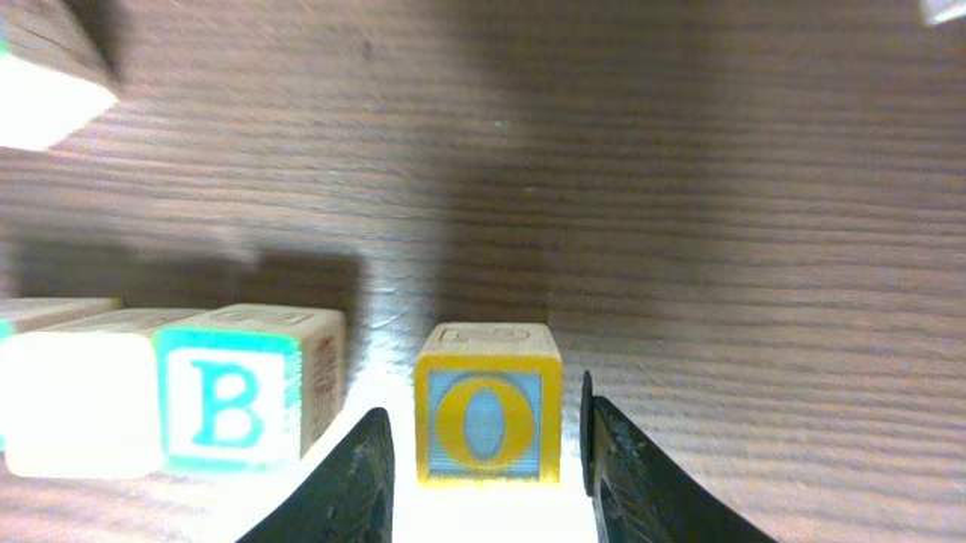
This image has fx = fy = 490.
To land the fingertips on the ball block at column 79, row 401, translate the gripper 0.083 m to the left, 0.004 m up and 0.008 m forward.
